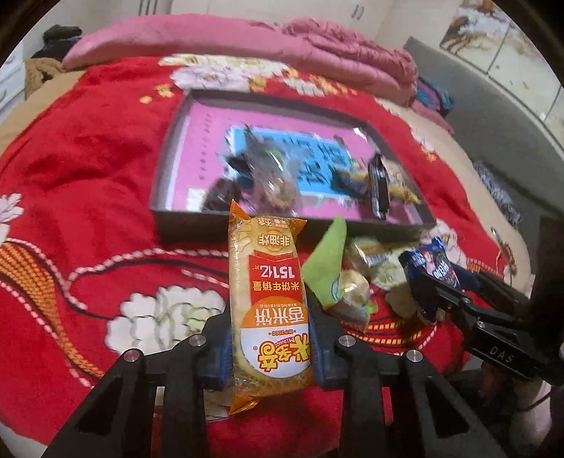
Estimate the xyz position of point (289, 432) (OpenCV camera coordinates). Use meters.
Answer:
(0.006, 0.126, 0.097)

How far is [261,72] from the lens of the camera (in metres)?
0.409

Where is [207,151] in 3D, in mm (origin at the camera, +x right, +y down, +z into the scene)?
(-79, -84, 221)

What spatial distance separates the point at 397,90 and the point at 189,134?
3.290 feet

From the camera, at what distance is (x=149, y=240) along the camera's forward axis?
145 millimetres

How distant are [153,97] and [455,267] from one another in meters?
0.447

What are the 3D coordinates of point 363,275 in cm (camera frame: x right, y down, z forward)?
(6.8, 3.8, 17.5)

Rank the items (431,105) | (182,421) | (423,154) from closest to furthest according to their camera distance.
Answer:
(182,421) < (423,154) < (431,105)

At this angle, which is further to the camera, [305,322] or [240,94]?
[240,94]

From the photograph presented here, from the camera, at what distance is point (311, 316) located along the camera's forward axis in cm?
9.3

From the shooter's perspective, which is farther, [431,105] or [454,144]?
[431,105]

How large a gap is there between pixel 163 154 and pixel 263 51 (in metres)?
0.547

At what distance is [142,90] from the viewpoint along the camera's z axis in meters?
0.264

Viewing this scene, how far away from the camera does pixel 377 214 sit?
206mm

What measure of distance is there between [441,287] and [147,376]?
0.185 metres

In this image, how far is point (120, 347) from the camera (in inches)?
3.61

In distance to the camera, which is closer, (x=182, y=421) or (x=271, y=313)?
(x=182, y=421)

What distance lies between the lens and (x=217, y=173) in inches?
8.16

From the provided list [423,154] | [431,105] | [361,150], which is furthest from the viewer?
[431,105]

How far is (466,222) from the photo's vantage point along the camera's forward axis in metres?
0.338

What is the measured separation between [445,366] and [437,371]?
17.0 centimetres

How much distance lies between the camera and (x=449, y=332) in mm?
174

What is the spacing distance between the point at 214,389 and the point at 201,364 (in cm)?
1.0
